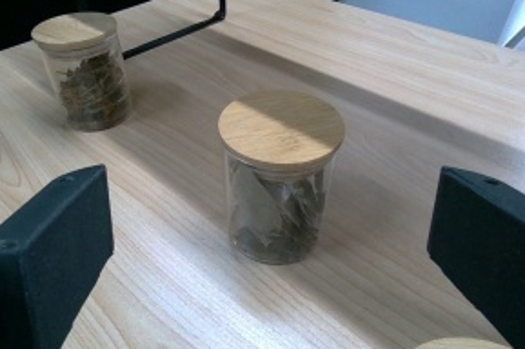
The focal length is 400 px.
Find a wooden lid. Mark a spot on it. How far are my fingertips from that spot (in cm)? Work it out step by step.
Where the fingertips would meet: pixel (266, 186), depth ~ 11.2 cm
Wooden lid: pixel (282, 131), depth ~ 20.6 cm
Forward = object depth - fingertip depth = 20.6 - 11.2 = 9.4 cm
Right of the fingertips ~ 1.6 cm
Down from the fingertips ~ -2.3 cm
Straight-line distance = sqrt(forward**2 + right**2 + down**2) = sqrt(9.4**2 + 1.6**2 + (-2.3)**2) = 9.8 cm
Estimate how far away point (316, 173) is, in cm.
20.0
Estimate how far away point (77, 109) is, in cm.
33.9
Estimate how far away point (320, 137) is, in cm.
20.2
